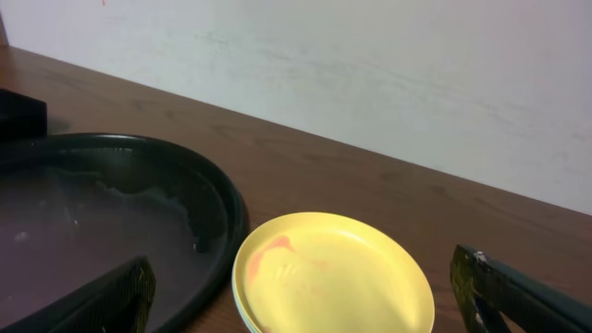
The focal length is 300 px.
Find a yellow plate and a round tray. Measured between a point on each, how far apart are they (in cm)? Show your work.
Yellow plate: at (327, 278), depth ~ 30.8 cm
Round tray: at (114, 198), depth ~ 35.7 cm
Difference in the image plane ~ 26.2 cm
Depth difference = 35.7 - 30.8 = 4.9 cm
Straight-line distance = sqrt(difference in the image plane**2 + depth difference**2) = sqrt(26.2**2 + 4.9**2) = 26.7 cm
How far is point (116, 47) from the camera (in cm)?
72.6
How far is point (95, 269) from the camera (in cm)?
27.2
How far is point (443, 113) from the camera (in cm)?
55.1
